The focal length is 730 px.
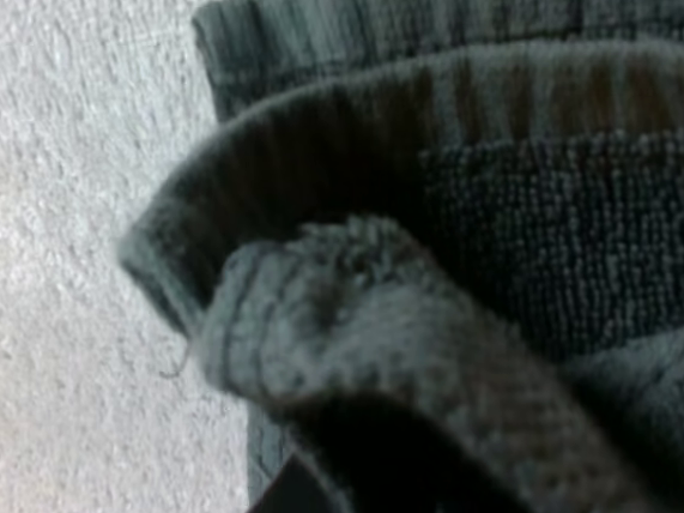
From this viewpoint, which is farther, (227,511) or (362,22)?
(227,511)

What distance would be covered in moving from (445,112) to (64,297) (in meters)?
0.117

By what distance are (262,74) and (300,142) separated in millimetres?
18

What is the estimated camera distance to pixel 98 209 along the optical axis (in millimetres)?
182

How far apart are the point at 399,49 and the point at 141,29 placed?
5.8 centimetres

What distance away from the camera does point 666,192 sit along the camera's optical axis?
0.447 feet

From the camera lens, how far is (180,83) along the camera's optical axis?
0.519ft

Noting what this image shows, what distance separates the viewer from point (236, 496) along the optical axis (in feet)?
0.640

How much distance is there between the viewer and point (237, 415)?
0.186m

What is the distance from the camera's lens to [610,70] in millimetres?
126

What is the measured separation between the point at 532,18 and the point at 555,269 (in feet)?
0.160

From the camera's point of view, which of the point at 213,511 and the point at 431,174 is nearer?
the point at 431,174

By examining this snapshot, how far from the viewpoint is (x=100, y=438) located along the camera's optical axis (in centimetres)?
21.2

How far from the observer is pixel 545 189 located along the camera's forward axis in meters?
0.141

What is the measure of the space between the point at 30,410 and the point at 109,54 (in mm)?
116

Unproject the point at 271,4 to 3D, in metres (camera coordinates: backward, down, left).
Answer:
(-0.141, -0.048, 0.013)

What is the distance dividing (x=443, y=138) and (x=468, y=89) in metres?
0.011

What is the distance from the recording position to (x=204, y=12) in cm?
14.6

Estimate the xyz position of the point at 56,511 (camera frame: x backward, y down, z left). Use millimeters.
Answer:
(-235, 82, 91)

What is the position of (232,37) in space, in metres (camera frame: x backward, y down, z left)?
(-0.146, -0.043, 0.021)
